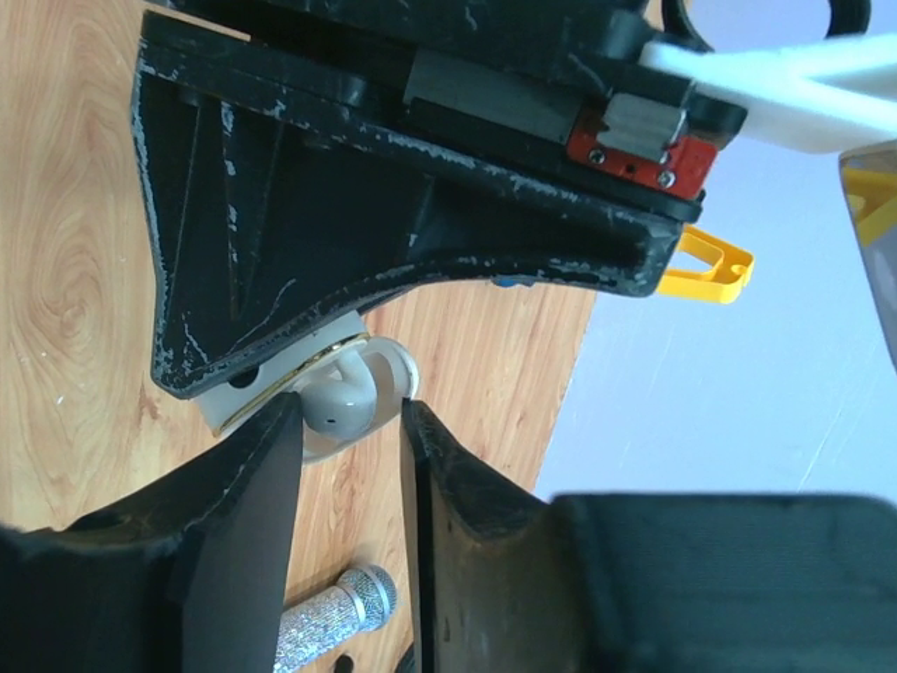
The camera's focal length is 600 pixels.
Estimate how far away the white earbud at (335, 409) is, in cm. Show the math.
Real size ≈ 2.0 cm
Edge pixels: (311, 430), (373, 377)
Size in pixels = √((373 − 311)² + (430 − 377)²) = 82 px
Depth = focal length × real size / size in pixels = 600 × 2.0 / 82 = 14.6 cm
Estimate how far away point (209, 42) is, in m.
0.10
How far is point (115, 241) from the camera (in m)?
0.26
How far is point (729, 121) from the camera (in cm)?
7.9
